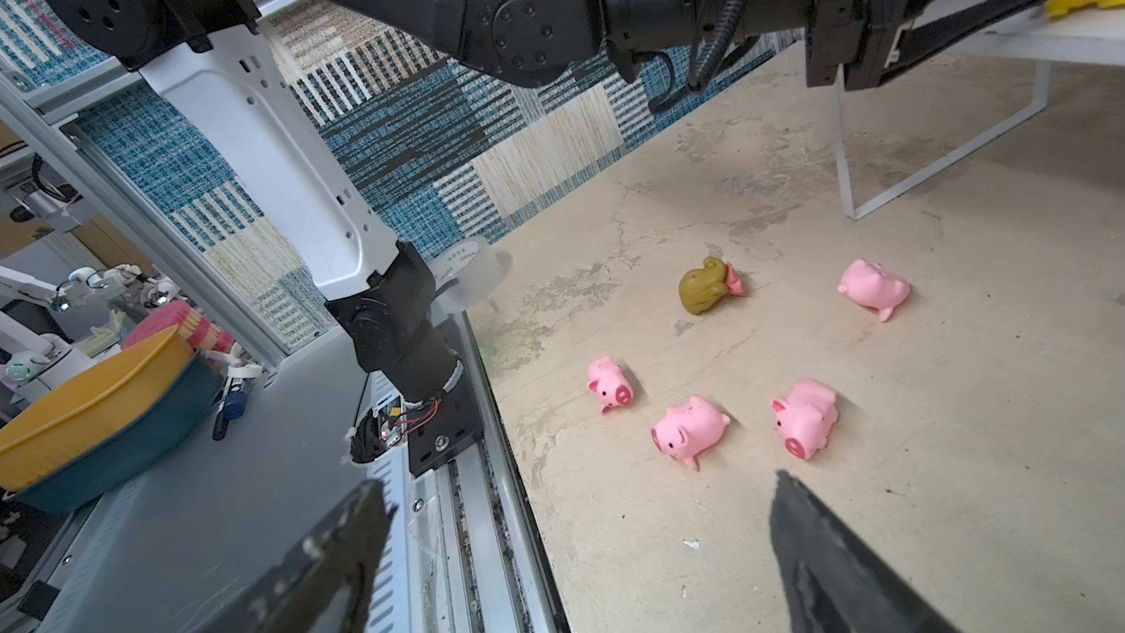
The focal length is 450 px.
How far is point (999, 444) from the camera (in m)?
0.239
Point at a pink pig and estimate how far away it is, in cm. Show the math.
Pixel: (691, 428)
Edges: (670, 455), (710, 402)
Size in the image = sqrt((710 - 670)^2 + (455 - 402)^2) = 66 px
True size: about 4.1 cm
Distance = focal length * true size / size in the image = 450 * 4.1 / 66 = 28.0 cm
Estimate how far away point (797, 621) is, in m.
0.084
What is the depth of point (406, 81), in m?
0.668
